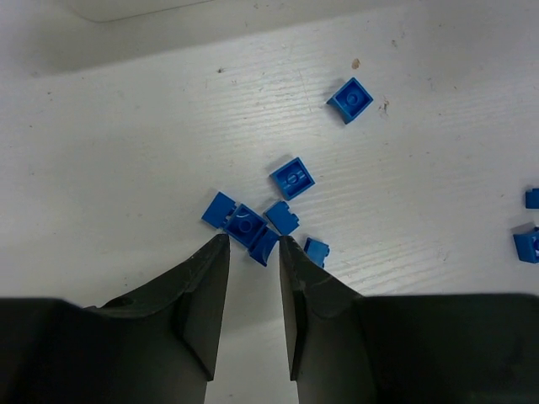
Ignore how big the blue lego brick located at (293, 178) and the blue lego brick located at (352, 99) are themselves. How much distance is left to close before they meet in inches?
Approximately 1.2 inches

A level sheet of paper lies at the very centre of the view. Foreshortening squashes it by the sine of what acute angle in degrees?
Approximately 83°

